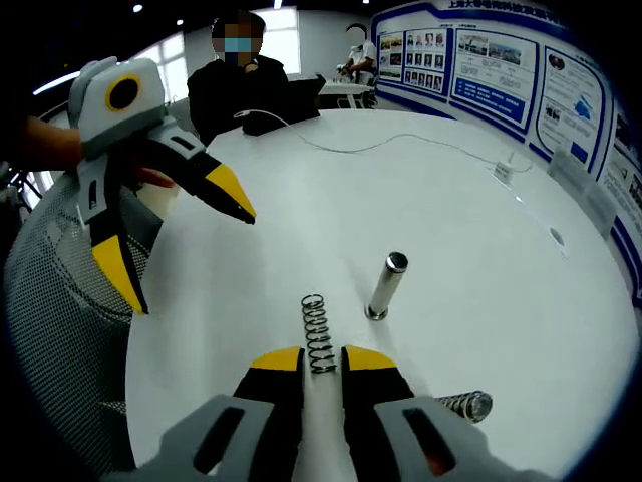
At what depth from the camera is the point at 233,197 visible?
4.99 inches

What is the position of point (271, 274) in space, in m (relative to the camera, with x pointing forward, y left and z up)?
(0.167, 0.043, -0.021)

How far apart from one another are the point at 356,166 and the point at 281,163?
0.116 meters

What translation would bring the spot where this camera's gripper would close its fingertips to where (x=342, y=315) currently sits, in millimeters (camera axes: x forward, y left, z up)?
(17, -9, 15)

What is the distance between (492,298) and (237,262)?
9.10 inches

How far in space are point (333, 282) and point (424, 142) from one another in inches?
16.55

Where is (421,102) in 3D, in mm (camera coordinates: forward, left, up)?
(2381, -1462, 2187)

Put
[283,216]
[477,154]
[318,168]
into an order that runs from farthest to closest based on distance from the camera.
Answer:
[477,154] > [318,168] > [283,216]

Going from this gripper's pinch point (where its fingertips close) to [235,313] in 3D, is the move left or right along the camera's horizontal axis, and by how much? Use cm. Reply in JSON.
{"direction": "left", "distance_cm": 7.0}

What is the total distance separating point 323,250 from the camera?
0.183 meters

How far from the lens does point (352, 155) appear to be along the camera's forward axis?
1.059 ft

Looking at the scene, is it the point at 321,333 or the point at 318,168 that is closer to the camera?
the point at 321,333

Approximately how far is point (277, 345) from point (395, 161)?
314 mm

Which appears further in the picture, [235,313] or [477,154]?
[477,154]

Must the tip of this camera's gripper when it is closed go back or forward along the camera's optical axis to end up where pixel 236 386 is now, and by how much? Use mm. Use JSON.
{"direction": "back", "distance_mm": 19}

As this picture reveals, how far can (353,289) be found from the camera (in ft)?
0.514

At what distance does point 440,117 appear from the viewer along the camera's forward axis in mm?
678

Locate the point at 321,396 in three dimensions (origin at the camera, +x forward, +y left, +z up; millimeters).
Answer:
(105, 2, -88)

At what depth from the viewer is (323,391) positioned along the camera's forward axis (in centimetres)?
10.7

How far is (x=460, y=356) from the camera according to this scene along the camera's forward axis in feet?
0.371

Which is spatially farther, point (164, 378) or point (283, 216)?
point (283, 216)

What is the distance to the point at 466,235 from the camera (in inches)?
7.68

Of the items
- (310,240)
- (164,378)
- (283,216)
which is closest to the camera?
(164,378)

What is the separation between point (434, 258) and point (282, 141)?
359mm

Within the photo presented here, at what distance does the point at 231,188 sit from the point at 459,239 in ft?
0.710

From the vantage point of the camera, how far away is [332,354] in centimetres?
12.1

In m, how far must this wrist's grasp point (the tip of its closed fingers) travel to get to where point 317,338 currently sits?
0.010
